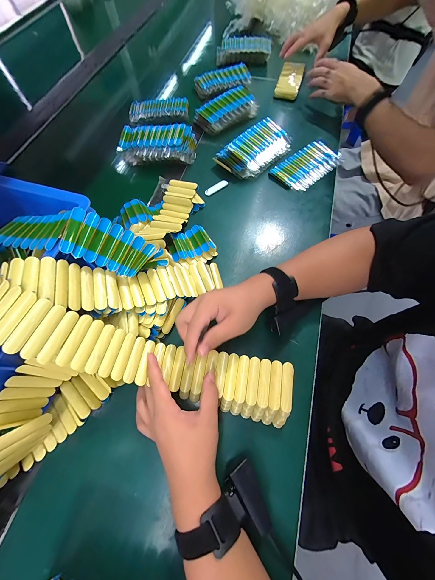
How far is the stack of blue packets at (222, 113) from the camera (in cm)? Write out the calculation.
Edges: (196, 123), (254, 97)
Real span ~ 17.0 cm
Span in the image = sqrt((254 - 196)**2 + (123 - 97)**2) = 64 px
Focal length ~ 220 px
Depth = focal length * real span / span in the image = 220 * 17.0 / 64 = 58.4 cm
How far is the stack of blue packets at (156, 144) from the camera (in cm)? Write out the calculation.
Edges: (117, 146), (197, 143)
Real span ~ 19.0 cm
Span in the image = sqrt((197 - 117)**2 + (146 - 143)**2) = 80 px
Depth = focal length * real span / span in the image = 220 * 19.0 / 80 = 52.2 cm
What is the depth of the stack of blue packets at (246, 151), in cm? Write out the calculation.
Edges: (227, 171), (282, 128)
Real span ~ 16.4 cm
Span in the image = sqrt((282 - 227)**2 + (171 - 128)**2) = 70 px
Depth = focal length * real span / span in the image = 220 * 16.4 / 70 = 51.5 cm
